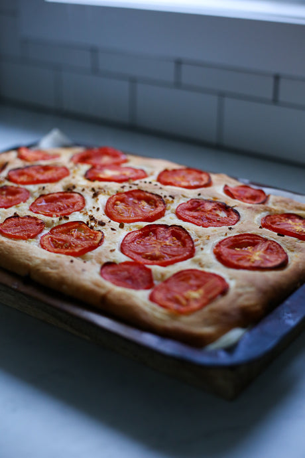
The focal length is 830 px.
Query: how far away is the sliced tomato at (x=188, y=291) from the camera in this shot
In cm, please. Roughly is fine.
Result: 67 centimeters.
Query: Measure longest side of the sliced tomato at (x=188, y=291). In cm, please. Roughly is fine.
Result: 6 centimeters.
